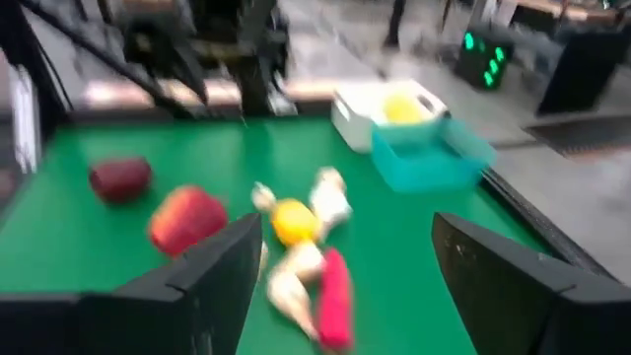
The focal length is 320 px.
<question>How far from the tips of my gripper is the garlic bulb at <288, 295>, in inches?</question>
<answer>Approx. 10.1 in.</answer>
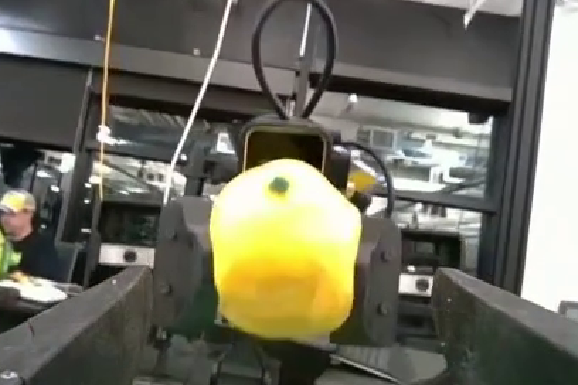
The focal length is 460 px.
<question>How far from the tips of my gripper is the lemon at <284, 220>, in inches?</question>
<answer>Approx. 0.9 in.</answer>
